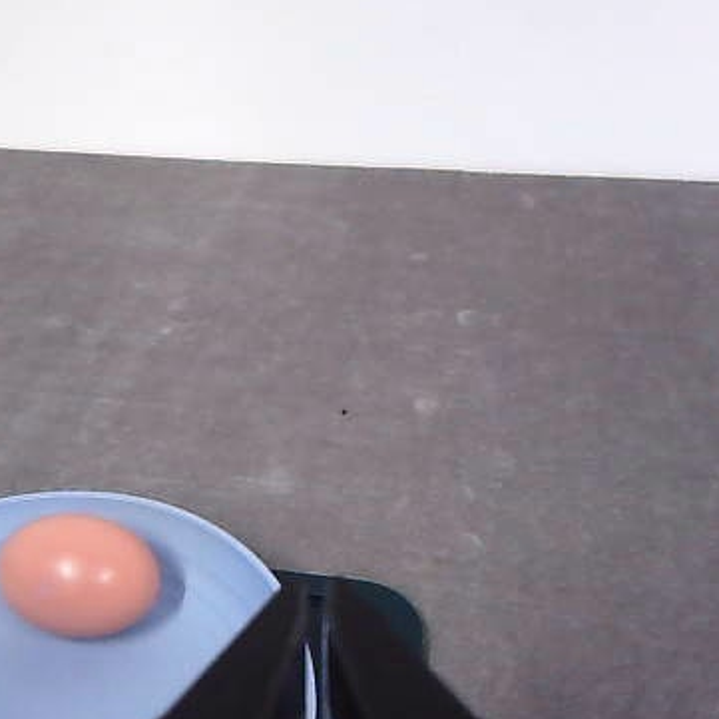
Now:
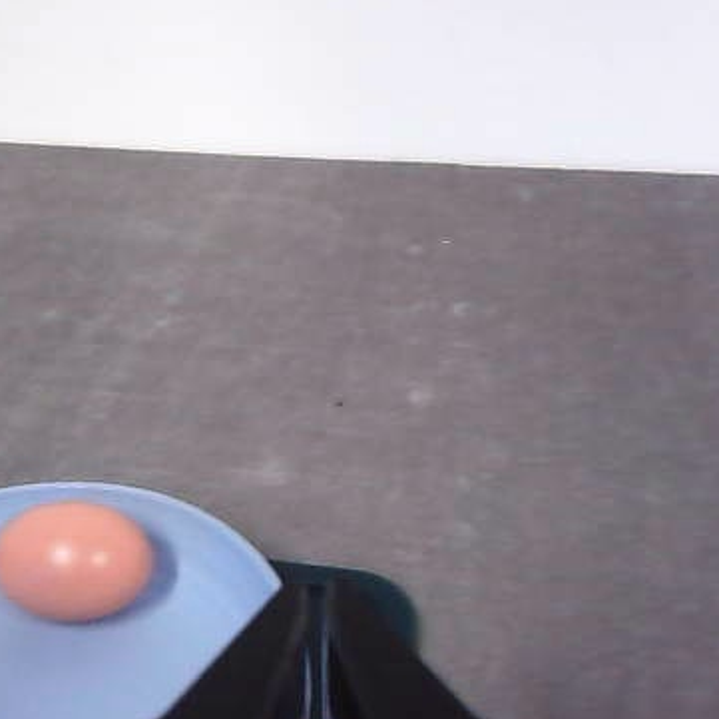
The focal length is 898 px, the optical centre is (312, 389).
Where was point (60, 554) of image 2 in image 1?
[67, 568]
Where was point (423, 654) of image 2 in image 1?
[432, 666]
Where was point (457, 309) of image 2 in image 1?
[461, 317]
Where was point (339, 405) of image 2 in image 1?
[345, 413]
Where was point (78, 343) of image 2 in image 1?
[82, 351]
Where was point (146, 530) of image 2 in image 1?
[152, 544]
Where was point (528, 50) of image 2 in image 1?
[533, 58]
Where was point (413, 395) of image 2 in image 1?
[418, 403]
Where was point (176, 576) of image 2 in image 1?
[183, 591]
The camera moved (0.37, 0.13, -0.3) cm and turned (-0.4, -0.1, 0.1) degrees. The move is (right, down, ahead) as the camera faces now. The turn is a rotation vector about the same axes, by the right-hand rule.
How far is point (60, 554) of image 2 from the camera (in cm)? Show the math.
Match in image 1: (67, 568)
Lens distortion: small
Without the rotation = (67, 568) rotated by (0.4, 0.1, -0.1) degrees = (69, 562)
Shift in x = 69 - 60 = 9 px, too small to triangulate
Estimated depth ≈ 31.4 cm
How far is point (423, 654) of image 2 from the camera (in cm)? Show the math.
Match in image 1: (432, 666)
Lens distortion: small
Without the rotation = (432, 666) rotated by (0.4, 0.1, -0.1) degrees = (434, 659)
Shift in x = 434 - 423 = 11 px
Pixels from centre = 434 - 312 = 122 px
Depth = (focal length · move right - pixels from centre · move ahead) / shift = (898 · 0.37 - 122 · (-0.3)) / 11 = (332.26 - (-36.6)) / 11 = 368.86 / 11 = 33.5 cm
